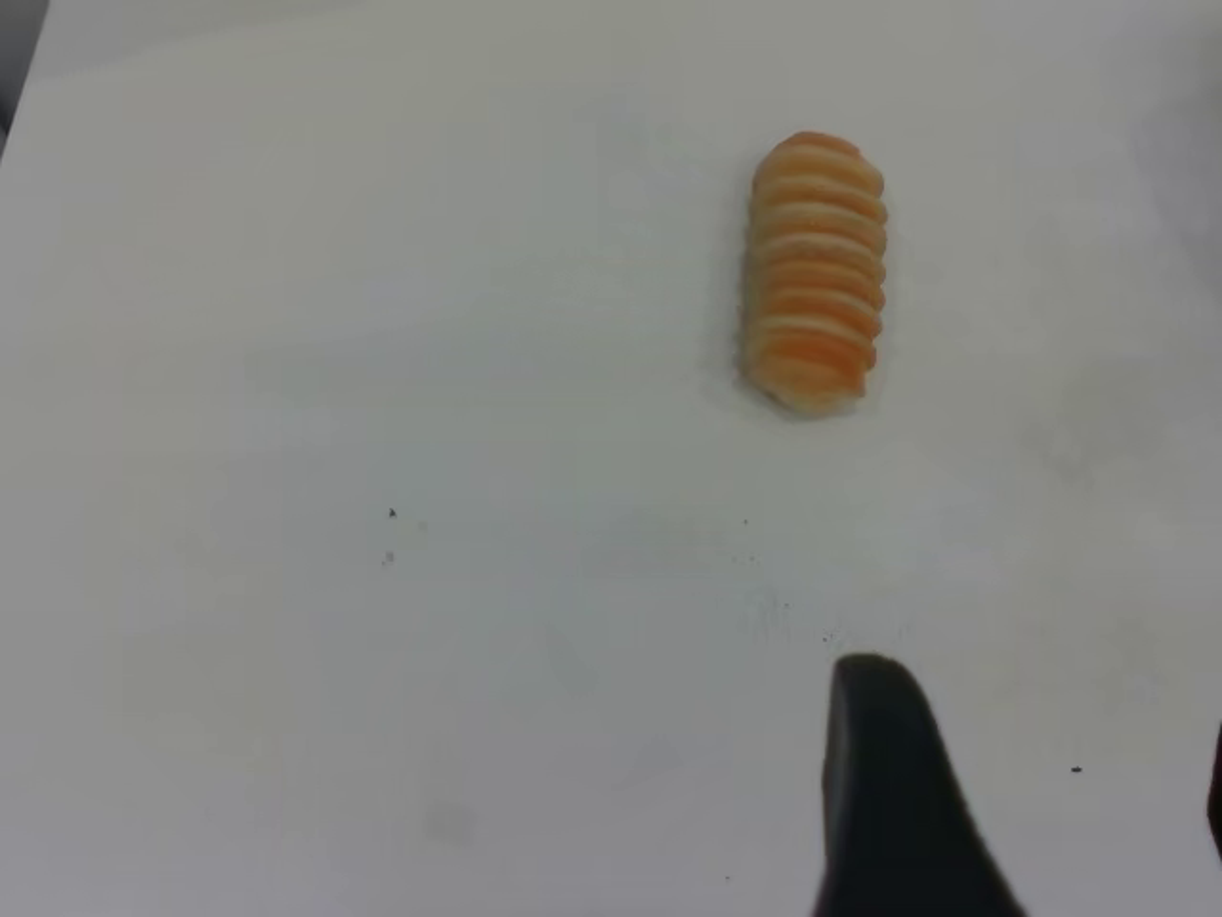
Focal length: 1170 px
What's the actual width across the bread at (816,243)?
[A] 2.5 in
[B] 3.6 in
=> [A] 2.5 in
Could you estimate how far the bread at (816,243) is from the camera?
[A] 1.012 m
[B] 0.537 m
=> [B] 0.537 m
